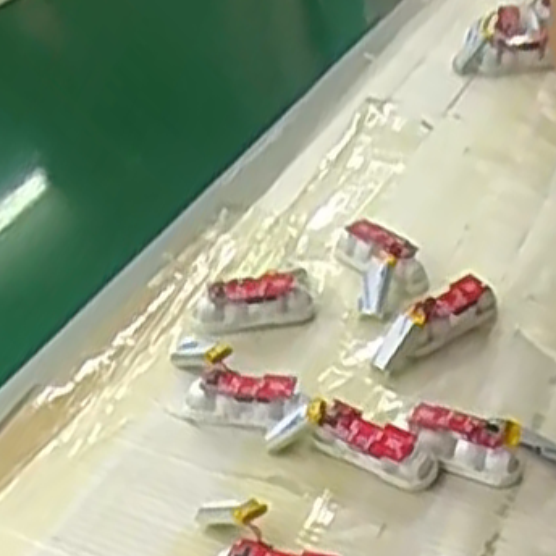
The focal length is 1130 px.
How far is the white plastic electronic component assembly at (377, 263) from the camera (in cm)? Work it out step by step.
Endpoints: (354, 220), (392, 315)
Actual size ≈ 5.6 cm
Size in the image = sqrt((392 - 354)^2 + (315 - 220)^2) = 102 px
Distance from the camera = focal length * actual size / size in the image = 1130 * 5.6 / 102 = 62.0 cm
